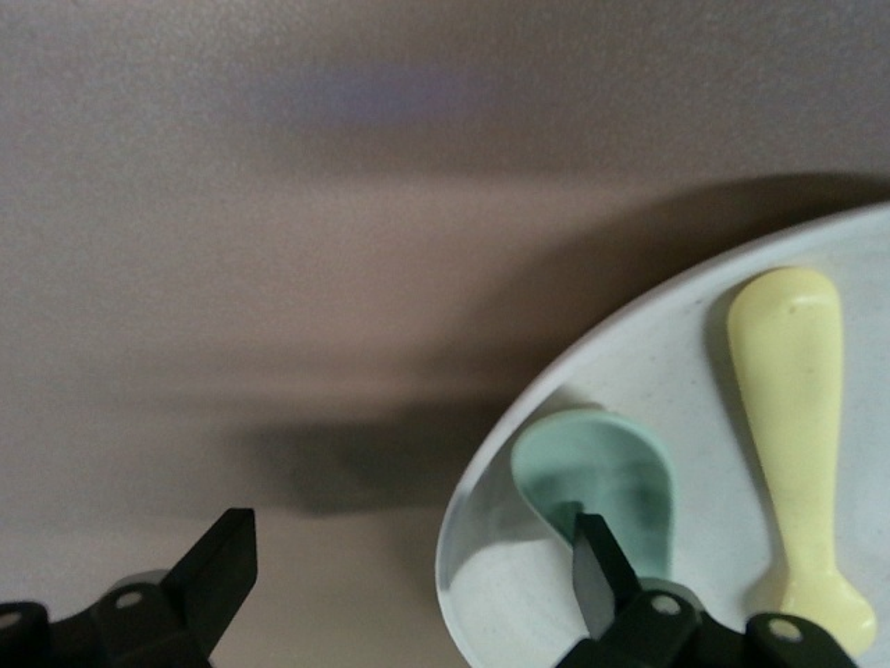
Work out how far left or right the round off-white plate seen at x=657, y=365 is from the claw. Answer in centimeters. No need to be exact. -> For the round off-white plate seen at x=657, y=365: 6 cm to the right.
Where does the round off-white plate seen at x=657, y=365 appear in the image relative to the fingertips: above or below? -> In the image, the round off-white plate seen at x=657, y=365 is above the fingertips.
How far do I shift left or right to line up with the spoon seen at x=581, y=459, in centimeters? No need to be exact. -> Maybe 4 cm to the right.
